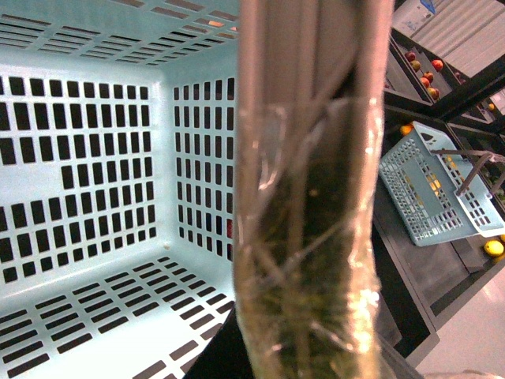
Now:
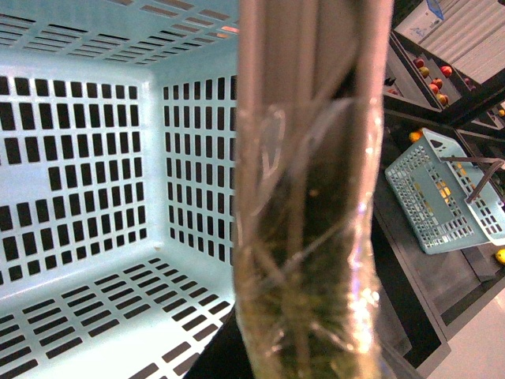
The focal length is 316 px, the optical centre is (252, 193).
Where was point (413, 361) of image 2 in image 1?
[403, 351]
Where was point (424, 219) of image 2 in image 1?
[415, 211]
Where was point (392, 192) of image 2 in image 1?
[383, 185]
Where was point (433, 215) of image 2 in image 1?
[423, 208]
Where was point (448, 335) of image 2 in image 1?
[437, 326]
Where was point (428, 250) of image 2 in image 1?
[419, 242]
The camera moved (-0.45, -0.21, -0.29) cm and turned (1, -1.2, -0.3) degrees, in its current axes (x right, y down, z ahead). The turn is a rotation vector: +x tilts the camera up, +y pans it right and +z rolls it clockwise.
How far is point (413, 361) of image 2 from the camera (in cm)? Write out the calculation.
Same point in image 1: (403, 351)
Lens distortion: small
Corrected for the turn = (403, 351) rotated by (-1, 1.2, 0.3) degrees = (412, 360)
Disparity in x = 412 - 413 = -1 px, too small to triangulate
Depth: about 67.2 cm
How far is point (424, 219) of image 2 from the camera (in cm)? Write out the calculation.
Same point in image 1: (415, 211)
Lens distortion: small
Corrected for the turn = (415, 211) rotated by (-1, 1.2, 0.3) degrees = (424, 218)
Disparity in y = 218 - 219 = -1 px, too small to triangulate
Depth: about 102.0 cm
